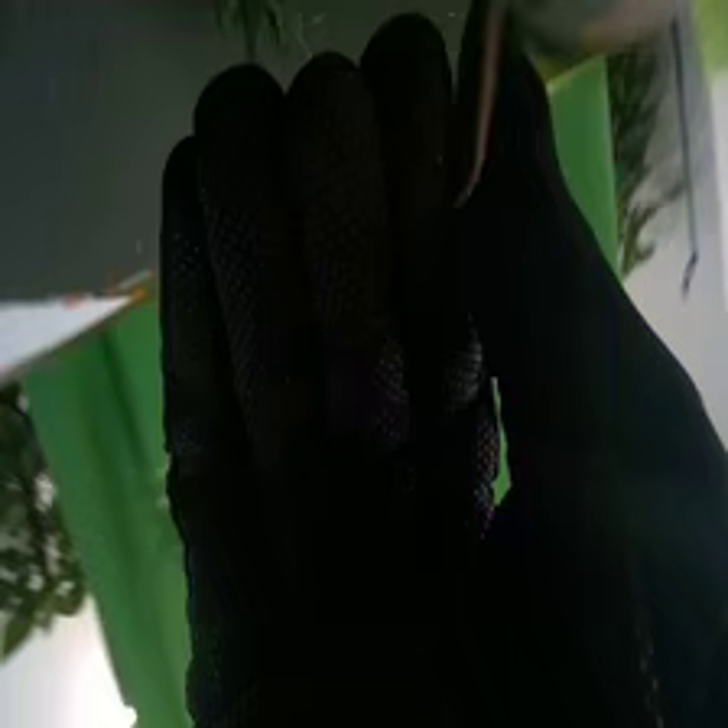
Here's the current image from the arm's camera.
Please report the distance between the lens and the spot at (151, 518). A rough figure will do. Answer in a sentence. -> Along the camera's viewing axis, the spot at (151, 518) is 124 cm out.
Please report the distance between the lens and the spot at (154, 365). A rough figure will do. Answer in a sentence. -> Along the camera's viewing axis, the spot at (154, 365) is 123 cm out.
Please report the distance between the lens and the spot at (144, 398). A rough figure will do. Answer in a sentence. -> Along the camera's viewing axis, the spot at (144, 398) is 123 cm out.
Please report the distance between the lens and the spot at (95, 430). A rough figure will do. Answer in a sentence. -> Along the camera's viewing axis, the spot at (95, 430) is 120 cm out.
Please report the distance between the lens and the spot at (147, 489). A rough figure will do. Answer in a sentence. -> Along the camera's viewing axis, the spot at (147, 489) is 124 cm out.
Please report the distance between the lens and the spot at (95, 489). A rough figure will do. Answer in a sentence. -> Along the camera's viewing axis, the spot at (95, 489) is 120 cm out.
